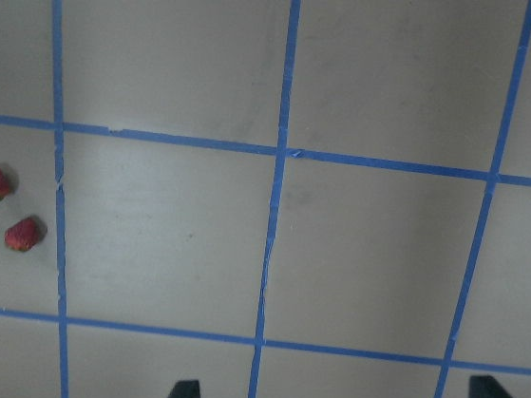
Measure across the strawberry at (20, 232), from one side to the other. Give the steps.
Actual span ≈ 3.0 cm
Opposite edges: (15, 224), (29, 247)
Span in the image = sqrt((29 - 15)^2 + (247 - 224)^2) = 27 px
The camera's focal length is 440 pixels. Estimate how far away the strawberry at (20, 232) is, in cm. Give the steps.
Distance = focal length * actual span / span in the image = 440 * 3.0 / 27 = 48.9 cm
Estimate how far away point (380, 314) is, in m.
0.529
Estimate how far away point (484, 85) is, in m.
0.460
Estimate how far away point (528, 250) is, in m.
0.506
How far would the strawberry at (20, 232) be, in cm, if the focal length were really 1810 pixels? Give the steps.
Distance = focal length * actual span / span in the image = 1810 * 3.0 / 27 = 201.1 cm
